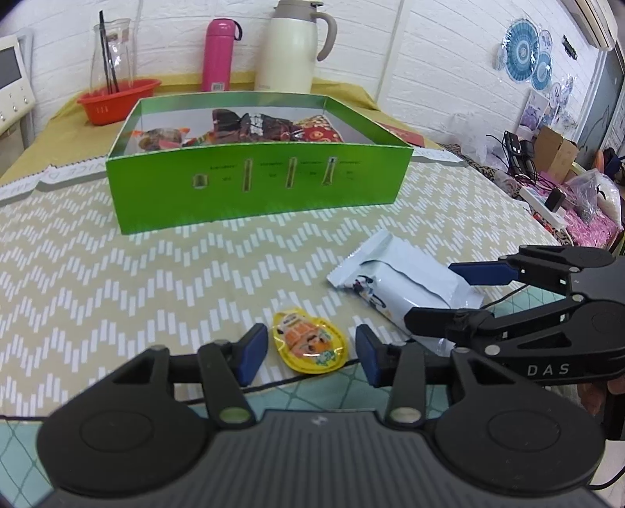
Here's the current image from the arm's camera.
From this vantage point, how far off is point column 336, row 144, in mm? The camera is 230 mm from point column 336, row 144.
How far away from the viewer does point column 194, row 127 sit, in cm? 34.4 cm, roughly.
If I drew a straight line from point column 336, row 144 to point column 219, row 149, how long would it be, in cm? Somewhere around 9.7 cm.
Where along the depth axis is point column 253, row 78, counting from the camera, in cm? About 58.9 cm.
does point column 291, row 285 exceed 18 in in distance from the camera no
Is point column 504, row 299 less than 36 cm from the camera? yes
